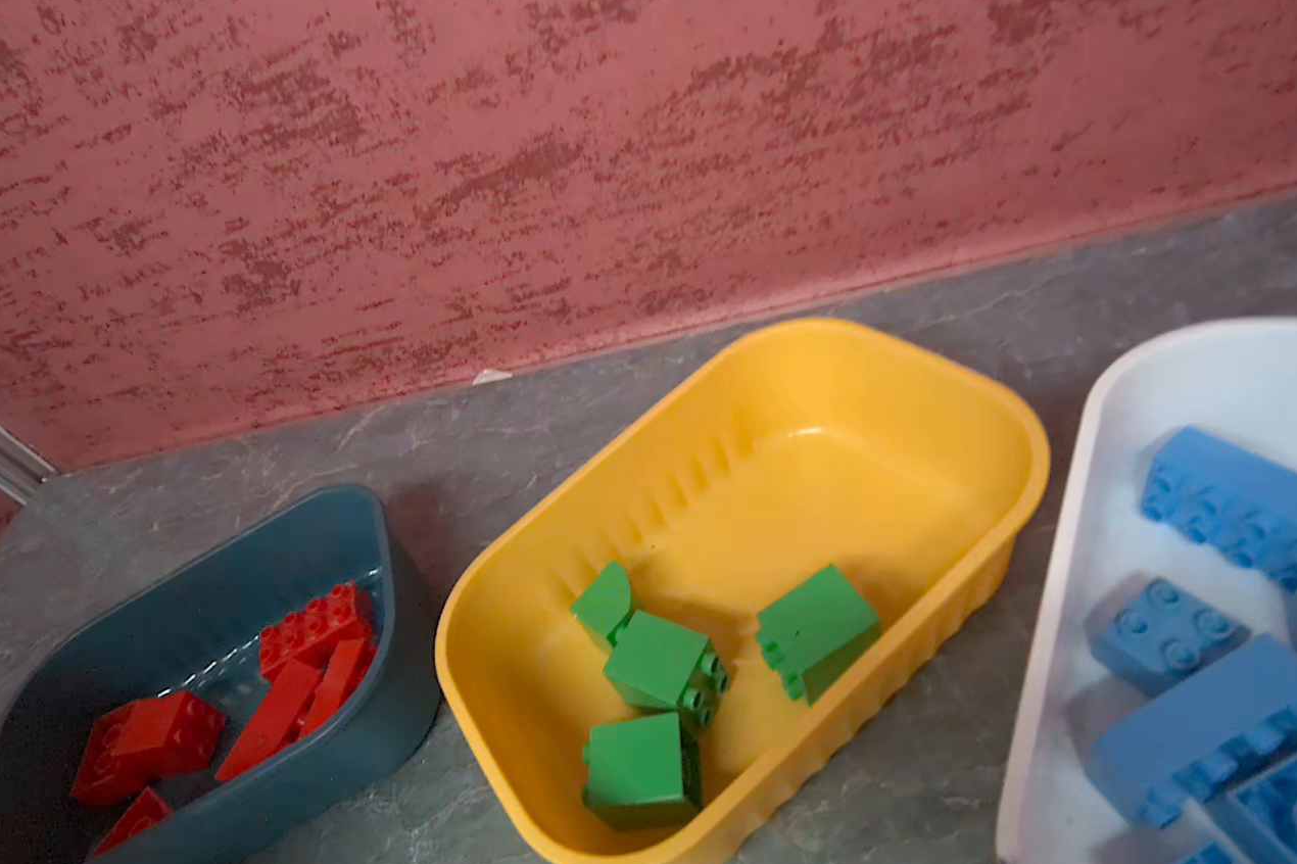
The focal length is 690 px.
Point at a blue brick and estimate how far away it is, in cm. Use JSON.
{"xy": [1283, 524], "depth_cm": 24.0}
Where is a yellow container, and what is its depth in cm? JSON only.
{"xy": [841, 451], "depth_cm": 36.1}
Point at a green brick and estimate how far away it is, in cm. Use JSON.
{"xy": [820, 626], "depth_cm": 27.5}
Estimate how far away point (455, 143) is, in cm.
43.2
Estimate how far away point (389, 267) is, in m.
0.51
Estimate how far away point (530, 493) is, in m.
0.44
